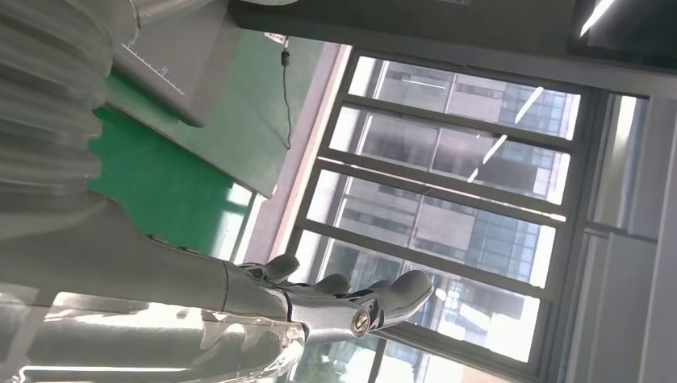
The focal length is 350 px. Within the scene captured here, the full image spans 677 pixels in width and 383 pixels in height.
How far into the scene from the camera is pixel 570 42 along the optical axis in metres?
0.356

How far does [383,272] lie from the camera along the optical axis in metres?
2.885

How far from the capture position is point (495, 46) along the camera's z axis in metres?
0.375

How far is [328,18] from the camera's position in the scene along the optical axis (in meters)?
0.418

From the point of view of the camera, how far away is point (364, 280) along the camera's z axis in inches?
114.68

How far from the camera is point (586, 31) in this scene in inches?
13.87

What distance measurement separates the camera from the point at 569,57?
0.356 meters

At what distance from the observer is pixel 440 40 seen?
38.8cm
